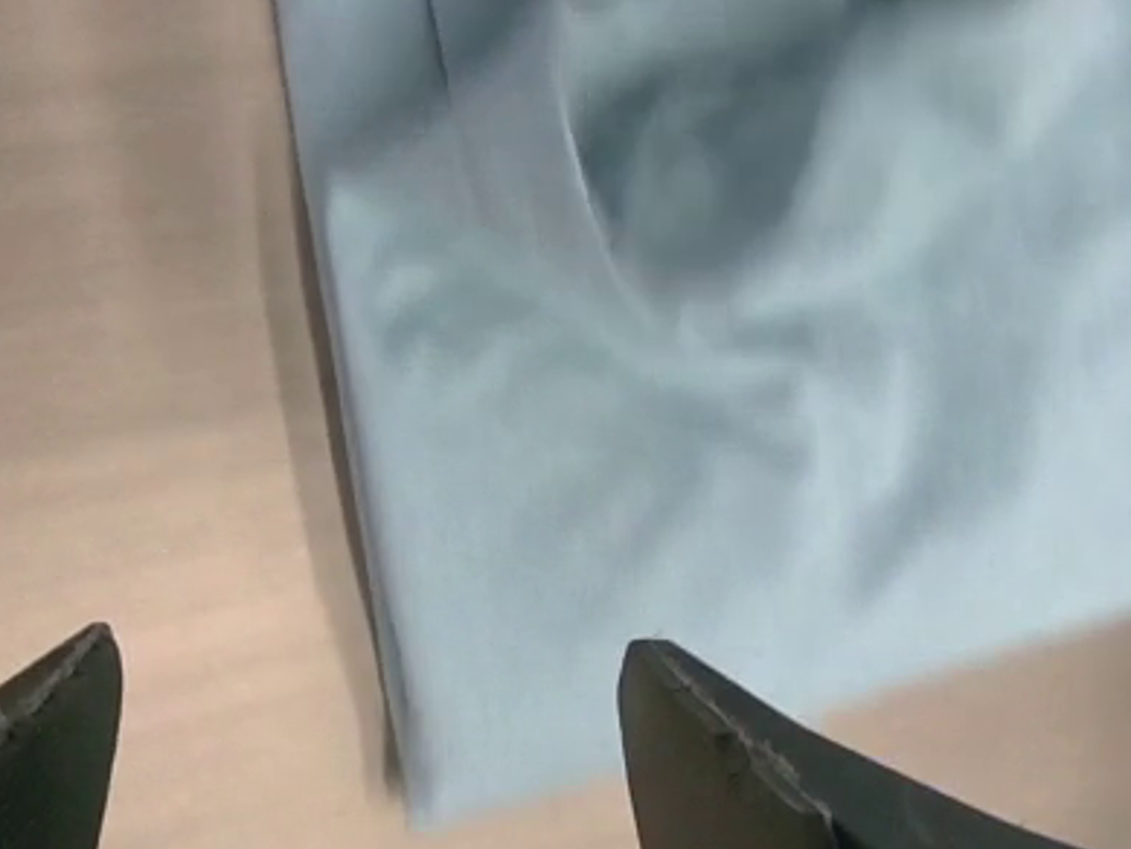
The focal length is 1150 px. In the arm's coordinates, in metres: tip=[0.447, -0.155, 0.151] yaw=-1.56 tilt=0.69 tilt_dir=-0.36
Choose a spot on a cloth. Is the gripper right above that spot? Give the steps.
Cloth: at (760, 155)
Where the gripper would land: (221, 461)
Offset right in the picture ≈ 0.125 m
Offset up in the picture ≈ 0.072 m
Picture right, in the arm's axes = (cos(yaw), sin(yaw)) = (cos(-1.56), sin(-1.56)) = (0.011, -1.000)
Picture up, in the arm's axes = (-sin(yaw), cos(yaw)) = (1.000, 0.011)
Move = offset right × picture right + offset up × picture up = 0.125 × (0.011, -1.000) + 0.072 × (1.000, 0.011) = (0.073, -0.124) m
New position = tip + move = (0.447, -0.155) + (0.073, -0.124) = (0.520, -0.279) m
Length of the move = √(0.073² + (-0.124)²) = 0.144 m
Lined up (within 0.02 m)? 0.144 ≥ 0.02, so no
